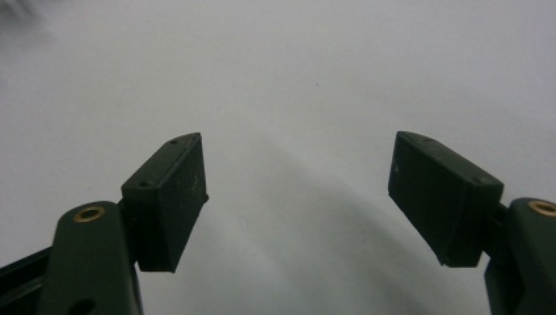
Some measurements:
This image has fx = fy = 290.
Compute the depth of the surface at 367,282 in camera coordinates. I need it in millimetres. Roughly is fine. ~112 millimetres
Which one's further back, the surface at 196,112 or the surface at 466,223? the surface at 196,112
Which would the camera see as farther away: the surface at 554,211 or the surface at 133,74? the surface at 133,74
